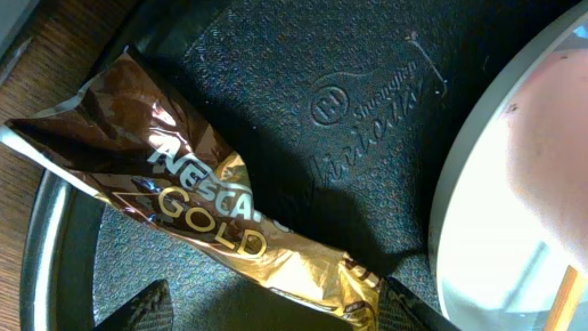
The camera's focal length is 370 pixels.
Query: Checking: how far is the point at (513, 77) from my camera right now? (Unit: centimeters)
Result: 12.3 cm
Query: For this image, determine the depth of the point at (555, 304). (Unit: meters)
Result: 0.170 m
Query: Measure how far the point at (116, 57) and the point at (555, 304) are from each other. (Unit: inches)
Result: 8.0 in
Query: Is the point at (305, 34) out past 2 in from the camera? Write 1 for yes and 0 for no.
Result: 1
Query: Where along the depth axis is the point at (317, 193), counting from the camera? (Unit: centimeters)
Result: 14.1 cm
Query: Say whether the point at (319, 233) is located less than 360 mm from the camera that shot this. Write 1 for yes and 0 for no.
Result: 1
